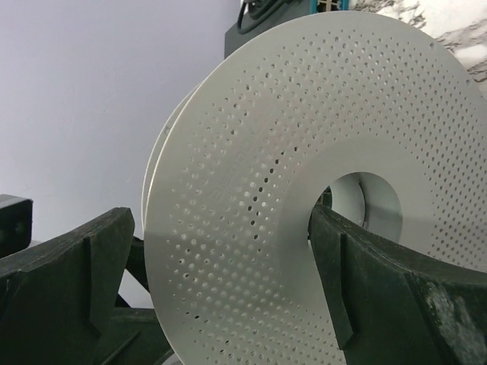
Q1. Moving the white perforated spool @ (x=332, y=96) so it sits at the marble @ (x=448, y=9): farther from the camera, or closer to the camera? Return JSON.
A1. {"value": "farther"}

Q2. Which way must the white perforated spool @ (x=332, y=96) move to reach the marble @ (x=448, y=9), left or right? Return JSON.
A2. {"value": "right"}

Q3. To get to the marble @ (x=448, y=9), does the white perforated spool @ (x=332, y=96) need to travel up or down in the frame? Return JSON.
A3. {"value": "up"}

